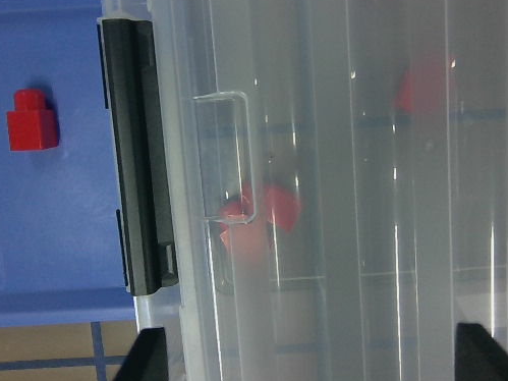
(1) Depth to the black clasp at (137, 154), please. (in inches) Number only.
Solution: 11.2
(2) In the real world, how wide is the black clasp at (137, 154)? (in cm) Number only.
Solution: 2.9
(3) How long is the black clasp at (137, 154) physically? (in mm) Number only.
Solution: 165
